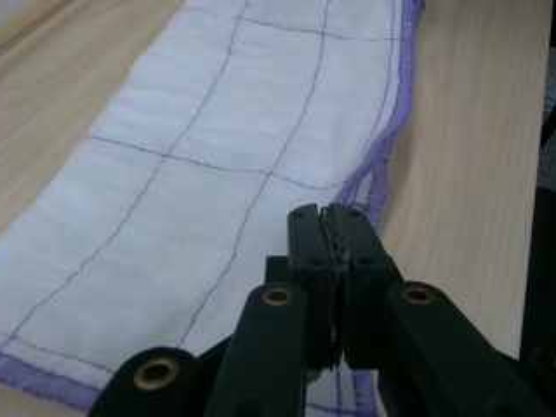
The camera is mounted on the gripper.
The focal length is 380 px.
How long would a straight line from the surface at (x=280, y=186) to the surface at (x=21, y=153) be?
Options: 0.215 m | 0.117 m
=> 0.117 m
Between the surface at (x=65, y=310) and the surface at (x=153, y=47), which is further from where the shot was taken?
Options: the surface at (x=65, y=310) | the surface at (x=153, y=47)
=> the surface at (x=153, y=47)
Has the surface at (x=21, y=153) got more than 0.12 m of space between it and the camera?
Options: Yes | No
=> Yes
